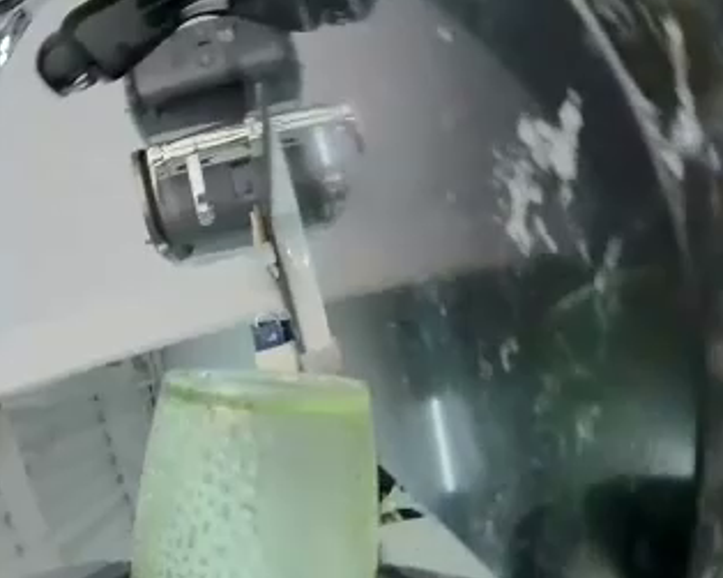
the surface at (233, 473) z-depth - 0.06 m
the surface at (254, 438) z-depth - 0.06 m
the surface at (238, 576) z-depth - 0.05 m
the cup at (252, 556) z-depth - 0.06 m
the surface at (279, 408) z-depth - 0.07 m
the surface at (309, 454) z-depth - 0.07 m
